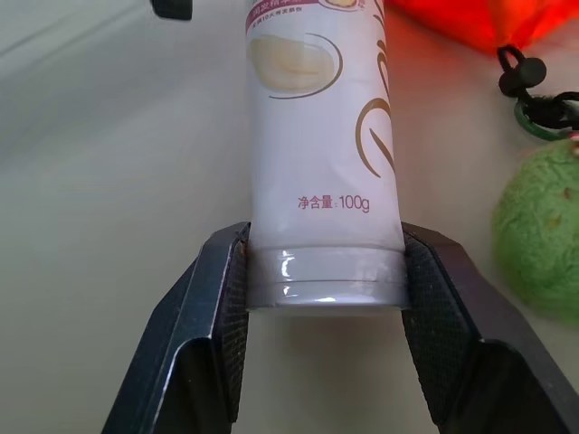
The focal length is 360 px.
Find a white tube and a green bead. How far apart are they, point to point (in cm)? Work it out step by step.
White tube: at (327, 240), depth ≈ 7.9 cm
Green bead: at (536, 217), depth ≈ 9.0 cm
Gap in the image plane ≈ 5.4 cm
Depth gap = 9.0 − 7.9 = 1.1 cm
Total distance = √(gap in the image plane² + depth gap²) = √(5.4² + 1.1²) = 5.5 cm
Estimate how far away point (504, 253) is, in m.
0.098
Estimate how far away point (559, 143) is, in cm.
9.8
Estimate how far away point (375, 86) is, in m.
0.097
